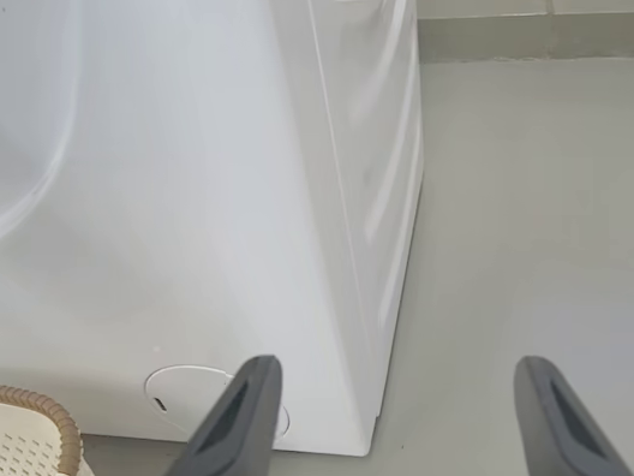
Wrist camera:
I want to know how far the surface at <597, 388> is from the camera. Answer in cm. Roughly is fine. 46 cm from the camera.
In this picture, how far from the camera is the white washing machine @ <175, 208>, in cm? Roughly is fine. I'd say 29 cm.
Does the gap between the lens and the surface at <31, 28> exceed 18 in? No.
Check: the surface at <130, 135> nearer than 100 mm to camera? No.
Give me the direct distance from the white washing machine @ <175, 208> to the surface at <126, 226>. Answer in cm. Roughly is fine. Approximately 3 cm.
